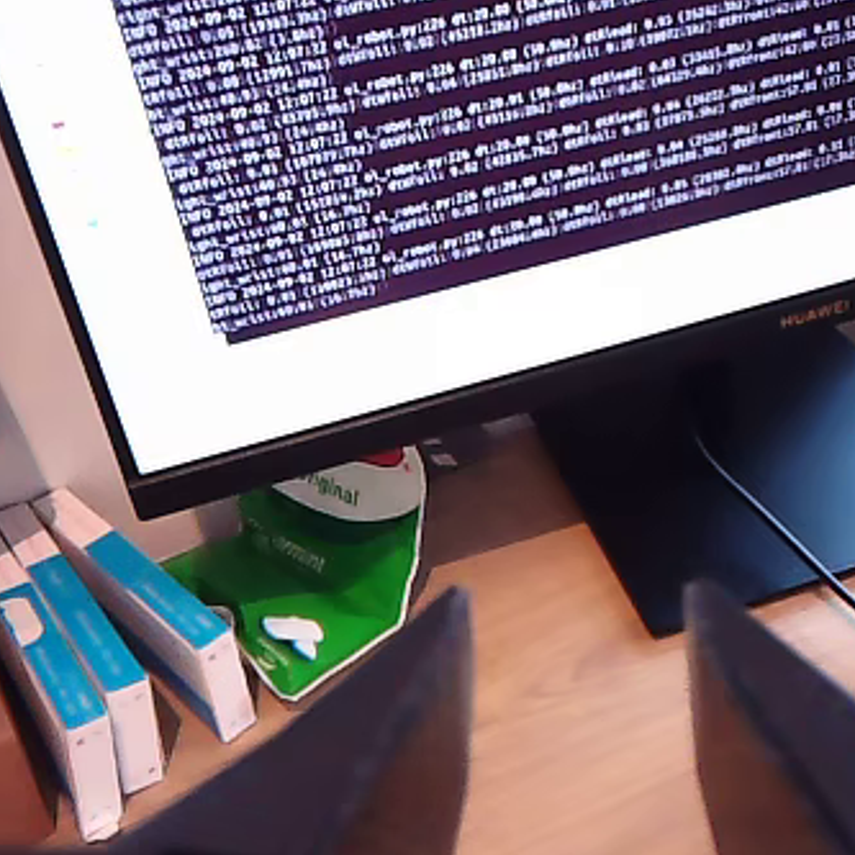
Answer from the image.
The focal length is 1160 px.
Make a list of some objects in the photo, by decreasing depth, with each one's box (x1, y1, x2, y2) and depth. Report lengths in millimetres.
green plastic bag: [167, 447, 426, 701]; 552 mm
white box: [33, 490, 257, 742]; 465 mm

